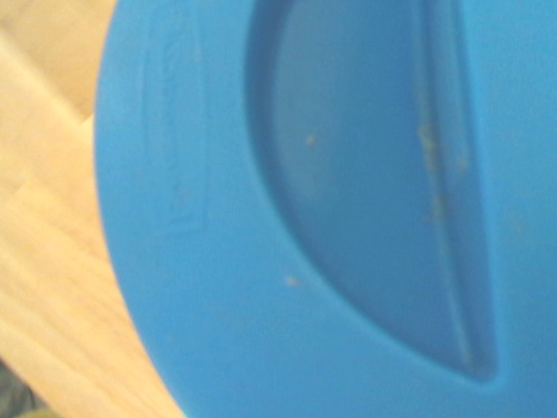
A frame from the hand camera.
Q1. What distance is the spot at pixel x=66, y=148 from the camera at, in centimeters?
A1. Somewhere near 42.2 centimeters.

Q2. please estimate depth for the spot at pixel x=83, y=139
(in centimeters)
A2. Maybe 42.1 centimeters.

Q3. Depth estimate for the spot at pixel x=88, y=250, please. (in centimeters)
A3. About 42.6 centimeters from the camera.

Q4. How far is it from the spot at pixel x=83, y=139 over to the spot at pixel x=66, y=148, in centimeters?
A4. Somewhere around 1.3 centimeters.

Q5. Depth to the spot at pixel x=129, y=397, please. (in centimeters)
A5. About 42.8 centimeters.

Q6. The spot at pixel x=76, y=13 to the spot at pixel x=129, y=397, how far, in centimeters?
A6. Just about 25.3 centimeters.

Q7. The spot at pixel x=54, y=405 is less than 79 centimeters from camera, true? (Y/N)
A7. Y

